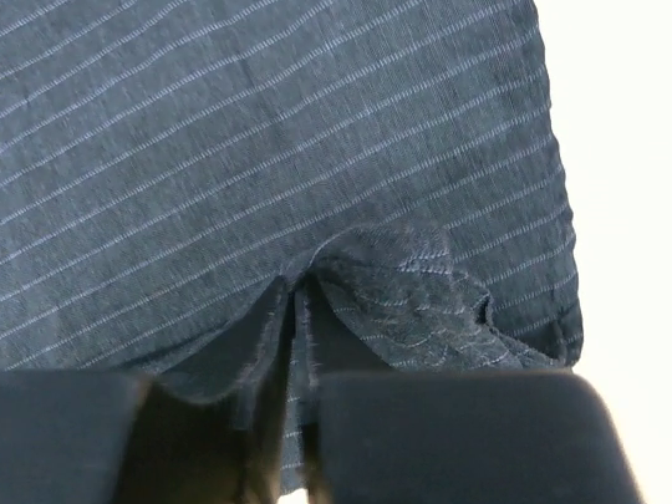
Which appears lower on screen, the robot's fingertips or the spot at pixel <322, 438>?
The spot at pixel <322, 438>.

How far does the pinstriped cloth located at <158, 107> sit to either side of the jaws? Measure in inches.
1.8 inches left.

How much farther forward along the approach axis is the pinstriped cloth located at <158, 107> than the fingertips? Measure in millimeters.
About 56 millimeters.

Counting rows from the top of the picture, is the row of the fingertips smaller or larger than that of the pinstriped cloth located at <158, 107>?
Larger.

